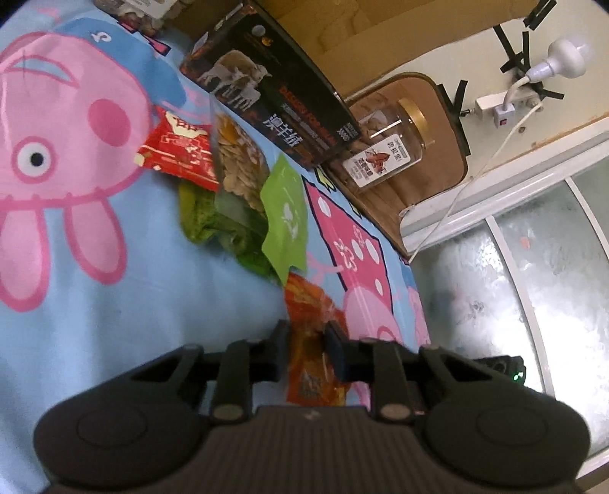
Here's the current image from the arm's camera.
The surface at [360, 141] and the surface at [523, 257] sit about 48.4 cm from each other.
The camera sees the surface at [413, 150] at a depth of 39.0 cm.
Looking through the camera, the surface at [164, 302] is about 10.8 cm away.
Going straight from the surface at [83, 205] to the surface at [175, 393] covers 8.5 cm.
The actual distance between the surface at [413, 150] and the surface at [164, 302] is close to 40.2 cm.
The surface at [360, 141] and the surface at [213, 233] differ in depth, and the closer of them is the surface at [213, 233].
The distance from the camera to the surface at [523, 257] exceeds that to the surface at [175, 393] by 47.3 cm.
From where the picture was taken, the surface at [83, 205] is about 8.7 cm away.
